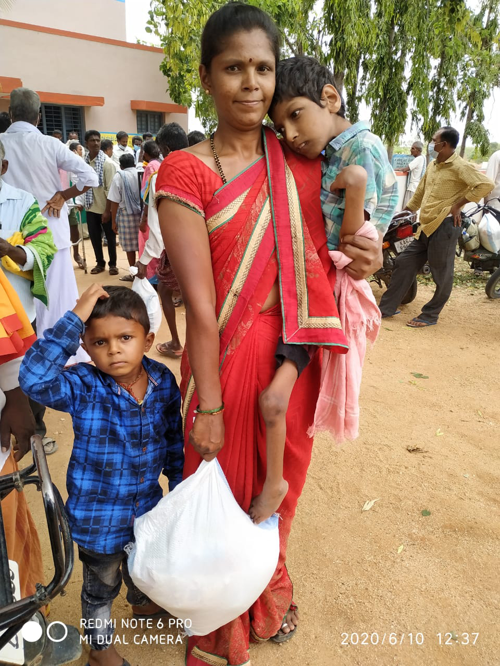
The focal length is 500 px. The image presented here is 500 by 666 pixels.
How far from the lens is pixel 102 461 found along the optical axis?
1560 mm

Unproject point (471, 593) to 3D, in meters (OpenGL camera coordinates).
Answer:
(0.96, -1.13, -2.16)

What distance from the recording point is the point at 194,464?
1.58 m

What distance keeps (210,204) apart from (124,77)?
51.1 ft

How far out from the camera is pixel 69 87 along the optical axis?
45.1 feet

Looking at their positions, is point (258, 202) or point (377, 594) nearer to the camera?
point (258, 202)

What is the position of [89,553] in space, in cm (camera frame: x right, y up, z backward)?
(-52, -71, -160)

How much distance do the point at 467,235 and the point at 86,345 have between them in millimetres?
6054

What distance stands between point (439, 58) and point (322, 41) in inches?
118

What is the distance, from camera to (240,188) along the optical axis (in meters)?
1.38

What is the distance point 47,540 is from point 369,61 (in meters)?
10.5

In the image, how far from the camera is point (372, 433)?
11.2ft

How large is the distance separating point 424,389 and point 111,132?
13584 mm

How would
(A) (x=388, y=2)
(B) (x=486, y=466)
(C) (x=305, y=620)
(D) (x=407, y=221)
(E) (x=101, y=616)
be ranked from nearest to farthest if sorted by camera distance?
1. (E) (x=101, y=616)
2. (C) (x=305, y=620)
3. (B) (x=486, y=466)
4. (D) (x=407, y=221)
5. (A) (x=388, y=2)

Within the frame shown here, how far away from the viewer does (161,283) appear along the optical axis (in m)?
3.85

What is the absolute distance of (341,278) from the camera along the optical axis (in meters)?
1.59

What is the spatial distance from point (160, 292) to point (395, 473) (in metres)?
2.61

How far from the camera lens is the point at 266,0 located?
26.9 ft

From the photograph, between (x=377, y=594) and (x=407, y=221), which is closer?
(x=377, y=594)

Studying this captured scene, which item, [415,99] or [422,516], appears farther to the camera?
[415,99]

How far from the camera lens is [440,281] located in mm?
5469

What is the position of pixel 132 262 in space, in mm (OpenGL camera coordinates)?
(-1650, 987, -6957)

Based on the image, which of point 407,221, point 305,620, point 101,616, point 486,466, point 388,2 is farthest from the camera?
point 388,2
